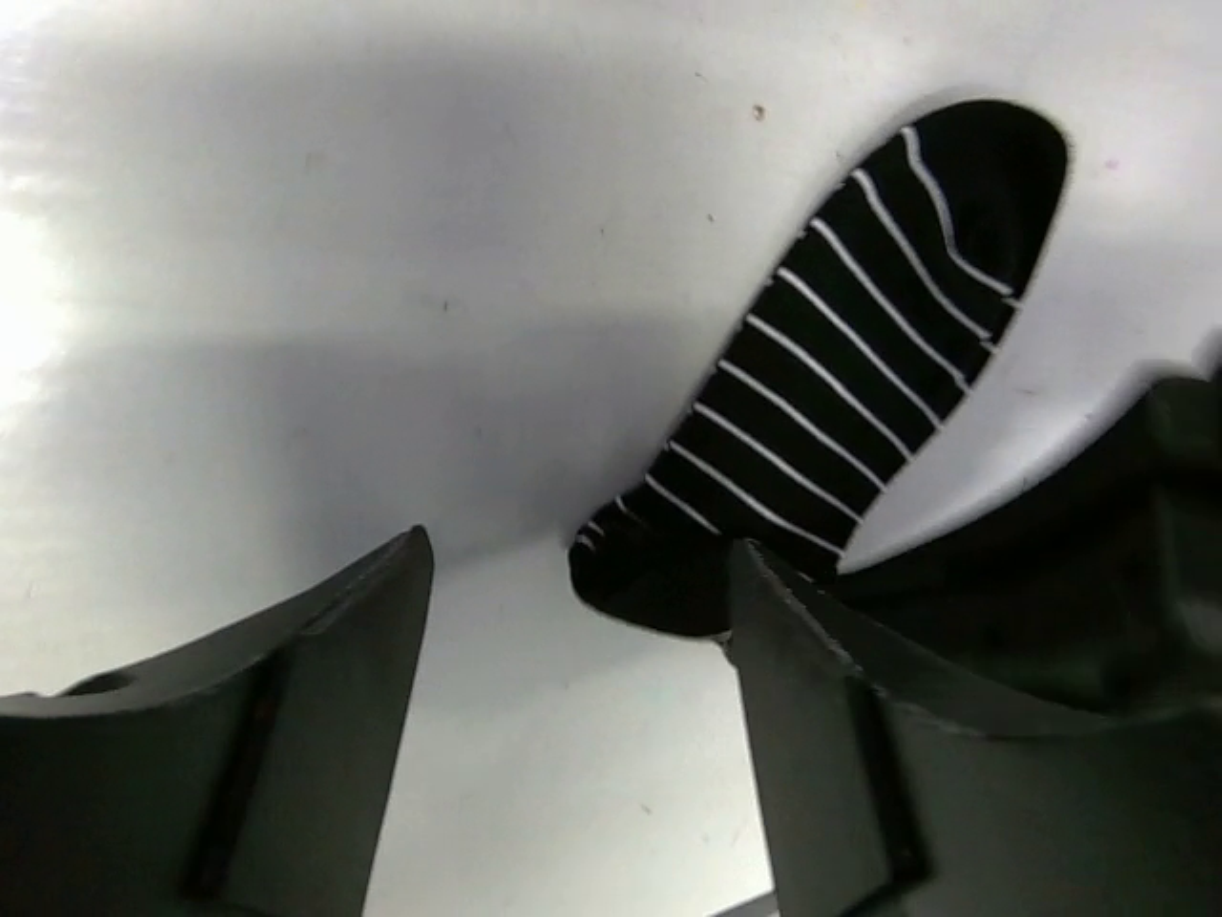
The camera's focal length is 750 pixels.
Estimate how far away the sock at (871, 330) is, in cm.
18.0
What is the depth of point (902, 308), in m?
0.188
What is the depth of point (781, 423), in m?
0.185
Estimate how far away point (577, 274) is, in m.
0.150
